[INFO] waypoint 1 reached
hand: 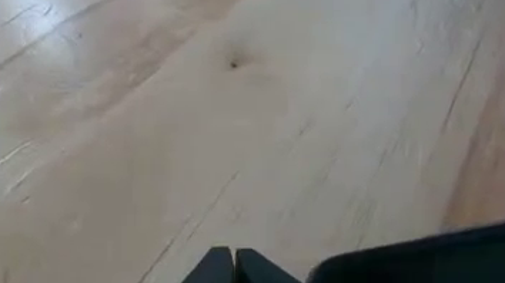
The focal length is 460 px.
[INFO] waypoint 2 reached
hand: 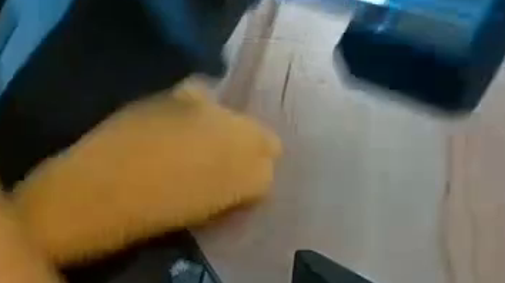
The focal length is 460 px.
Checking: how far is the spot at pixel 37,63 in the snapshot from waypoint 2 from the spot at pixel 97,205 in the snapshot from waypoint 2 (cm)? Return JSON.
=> {"result_cm": 3.2}
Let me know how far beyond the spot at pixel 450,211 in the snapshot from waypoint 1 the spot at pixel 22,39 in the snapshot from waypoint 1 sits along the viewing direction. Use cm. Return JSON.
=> {"result_cm": 2.9}
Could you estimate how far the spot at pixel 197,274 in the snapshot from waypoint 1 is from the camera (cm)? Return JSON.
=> {"result_cm": 8.6}
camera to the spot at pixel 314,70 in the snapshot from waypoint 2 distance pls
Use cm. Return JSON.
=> {"result_cm": 16.1}
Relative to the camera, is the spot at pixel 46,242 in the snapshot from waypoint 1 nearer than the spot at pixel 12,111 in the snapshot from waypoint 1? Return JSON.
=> {"result": true}
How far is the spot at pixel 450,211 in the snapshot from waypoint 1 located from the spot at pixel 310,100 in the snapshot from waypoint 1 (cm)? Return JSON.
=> {"result_cm": 5.8}
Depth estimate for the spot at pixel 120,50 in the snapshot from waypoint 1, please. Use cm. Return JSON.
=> {"result_cm": 17.7}
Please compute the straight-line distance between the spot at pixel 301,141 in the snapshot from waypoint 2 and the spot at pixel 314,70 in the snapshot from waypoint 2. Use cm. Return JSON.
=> {"result_cm": 3.0}
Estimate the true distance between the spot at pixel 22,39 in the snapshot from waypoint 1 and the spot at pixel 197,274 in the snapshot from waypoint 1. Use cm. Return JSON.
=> {"result_cm": 13.6}
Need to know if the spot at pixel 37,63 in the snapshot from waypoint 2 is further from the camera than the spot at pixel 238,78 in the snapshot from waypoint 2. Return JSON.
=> {"result": false}
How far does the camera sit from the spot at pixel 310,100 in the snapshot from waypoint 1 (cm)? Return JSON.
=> {"result_cm": 17.0}
